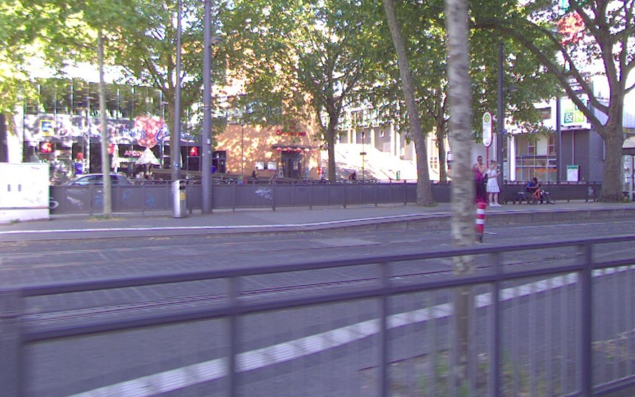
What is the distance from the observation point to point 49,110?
5414cm

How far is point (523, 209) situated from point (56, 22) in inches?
564

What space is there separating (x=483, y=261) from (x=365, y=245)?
95.5 inches

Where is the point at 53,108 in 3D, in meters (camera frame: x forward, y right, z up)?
(54.24, -26.21, 8.53)

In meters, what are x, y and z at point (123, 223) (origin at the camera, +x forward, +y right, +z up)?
(13.37, -4.69, -0.57)

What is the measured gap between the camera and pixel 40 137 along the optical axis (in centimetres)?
5384

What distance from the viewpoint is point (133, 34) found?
1638 centimetres

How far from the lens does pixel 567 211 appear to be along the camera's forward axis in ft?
61.0

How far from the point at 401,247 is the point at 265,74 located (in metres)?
31.2

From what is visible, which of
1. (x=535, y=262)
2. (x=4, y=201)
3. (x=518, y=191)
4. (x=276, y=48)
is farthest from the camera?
(x=276, y=48)

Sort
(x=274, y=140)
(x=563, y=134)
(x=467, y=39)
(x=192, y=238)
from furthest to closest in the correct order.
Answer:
(x=563, y=134)
(x=274, y=140)
(x=192, y=238)
(x=467, y=39)

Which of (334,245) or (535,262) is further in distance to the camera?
(334,245)

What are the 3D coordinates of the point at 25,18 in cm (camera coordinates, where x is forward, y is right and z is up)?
(1327, -714, 423)

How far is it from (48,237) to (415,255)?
7174mm

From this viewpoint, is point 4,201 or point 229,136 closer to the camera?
point 4,201

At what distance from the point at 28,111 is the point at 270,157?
24366mm

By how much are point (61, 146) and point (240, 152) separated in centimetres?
1802

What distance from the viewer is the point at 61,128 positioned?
5468cm

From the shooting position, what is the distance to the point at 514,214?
56.8ft

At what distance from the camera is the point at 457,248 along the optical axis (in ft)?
11.3

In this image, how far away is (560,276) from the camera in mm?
7070

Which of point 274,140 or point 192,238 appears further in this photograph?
point 274,140

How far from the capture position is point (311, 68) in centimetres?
3428
